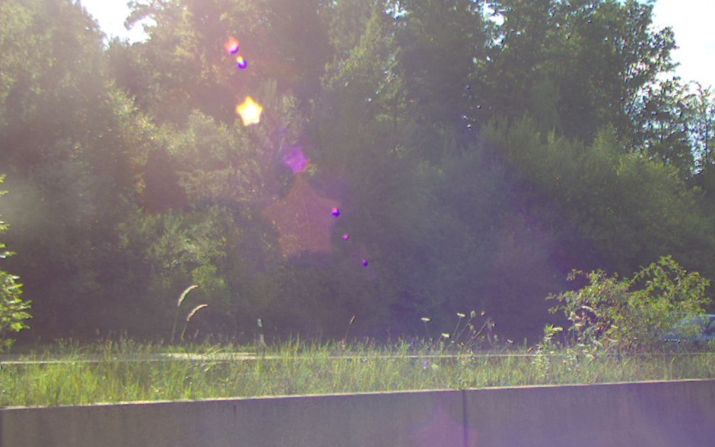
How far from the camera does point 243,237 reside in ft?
95.8

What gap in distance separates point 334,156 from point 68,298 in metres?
12.7

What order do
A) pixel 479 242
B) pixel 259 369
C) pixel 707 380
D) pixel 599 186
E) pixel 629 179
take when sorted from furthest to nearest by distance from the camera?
pixel 629 179
pixel 599 186
pixel 479 242
pixel 707 380
pixel 259 369

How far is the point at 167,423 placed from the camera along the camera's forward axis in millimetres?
5114

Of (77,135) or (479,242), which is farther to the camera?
(479,242)

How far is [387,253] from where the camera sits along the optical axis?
3163 cm

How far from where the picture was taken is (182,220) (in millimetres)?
35224

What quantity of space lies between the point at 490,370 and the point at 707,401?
8.05 feet

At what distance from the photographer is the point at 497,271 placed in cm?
3149

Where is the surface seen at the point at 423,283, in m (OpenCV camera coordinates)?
(2.89, 2.55, 32.60)

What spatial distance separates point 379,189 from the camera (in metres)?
33.3

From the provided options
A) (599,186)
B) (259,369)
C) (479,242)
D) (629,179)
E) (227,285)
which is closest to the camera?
(259,369)

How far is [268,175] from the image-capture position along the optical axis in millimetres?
30198

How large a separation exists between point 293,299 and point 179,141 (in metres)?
17.4

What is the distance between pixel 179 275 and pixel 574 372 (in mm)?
22594

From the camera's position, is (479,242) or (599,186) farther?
(599,186)

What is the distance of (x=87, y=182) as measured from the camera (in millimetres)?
25543

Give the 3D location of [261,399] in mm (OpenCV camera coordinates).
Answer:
(-704, 1237, 5425)

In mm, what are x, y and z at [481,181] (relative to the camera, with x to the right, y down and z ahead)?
(5739, -1861, 34738)

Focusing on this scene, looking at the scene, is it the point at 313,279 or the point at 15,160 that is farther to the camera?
the point at 313,279

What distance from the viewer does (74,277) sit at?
23938 mm

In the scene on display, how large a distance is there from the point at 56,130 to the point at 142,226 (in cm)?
795

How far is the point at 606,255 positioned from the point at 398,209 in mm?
10375
